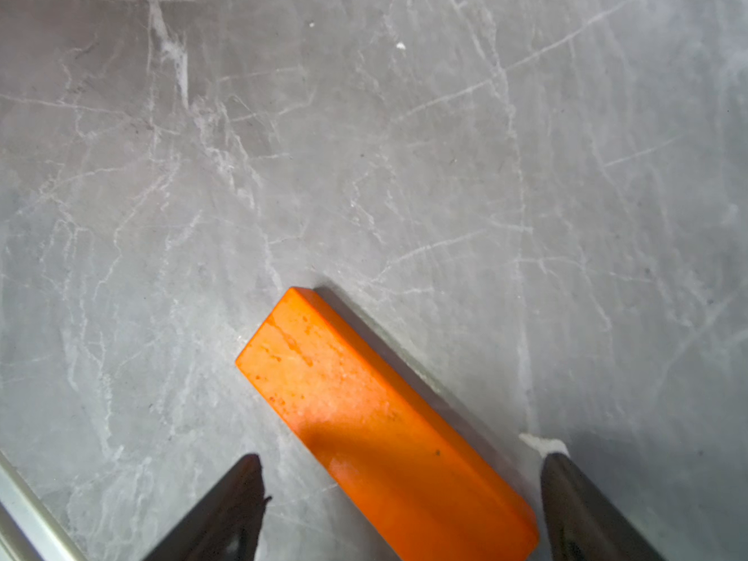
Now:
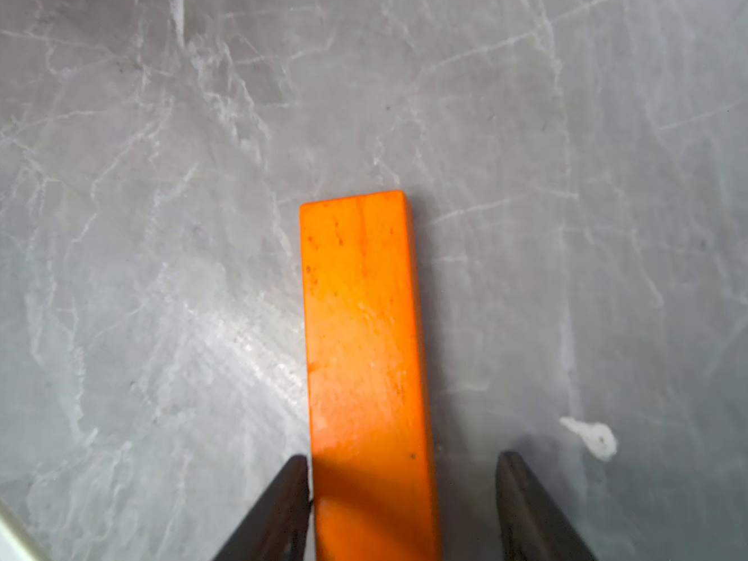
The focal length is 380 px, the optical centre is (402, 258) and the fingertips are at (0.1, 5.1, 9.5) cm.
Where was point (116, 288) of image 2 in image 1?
[136, 322]
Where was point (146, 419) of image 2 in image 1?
[163, 437]
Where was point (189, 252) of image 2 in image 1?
[196, 289]
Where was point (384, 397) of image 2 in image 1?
[357, 416]
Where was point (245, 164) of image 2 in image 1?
[241, 210]
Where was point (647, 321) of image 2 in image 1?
[596, 343]
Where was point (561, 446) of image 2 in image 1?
[520, 460]
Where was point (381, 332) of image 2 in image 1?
[351, 359]
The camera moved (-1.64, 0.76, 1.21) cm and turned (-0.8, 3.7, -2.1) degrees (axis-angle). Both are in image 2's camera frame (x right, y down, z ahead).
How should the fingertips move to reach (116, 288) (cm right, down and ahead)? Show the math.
Same point in image 1: (136, 322)
Lens distortion: small, but non-square pixels can throw off triangulation
Depth: about 12.3 cm
Right of the camera = (x - centre x) * depth / focal length = (116 - 402) * 12.3 / 380 = -9.3 cm
Down from the camera = (y - centre y) * depth / focal length = (288 - 258) * 12.3 / 380 = 1.0 cm
From the fingertips = (right, down, depth) - fingertips = (-9.3, 1.0, 12.3) - (0.1, 5.1, 9.5) = (-9.4, -4.1, 2.8) cm
Between the fingers? no
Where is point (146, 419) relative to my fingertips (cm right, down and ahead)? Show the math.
Same point in image 1: (163, 437)
Lens distortion: small
With the camera's turn undone = (163, 437) rotated by (0.8, -3.7, 2.1) degrees = (122, 429)
Disparity in x = 122 - 146 = -24 px
Pixels from centre = 122 - 402 = -280 px
Depth = (focal length * move right - pixels from centre * move ahead) / disparity = (380 * (-1.64) - (-280) * 1.21) / (-24) = (-623.2 - (-338.8)) / (-24) = -284.4 / (-24) = 11.8 cm
Right of the camera: about -8.0 cm
Down from the camera: about 4.7 cm
From the fingertips = (right, down, depth) - fingertips = (-8.0, 4.7, 11.8) - (0.1, 5.1, 9.5) = (-8.1, -0.4, 2.3) cm
Between the fingers? no
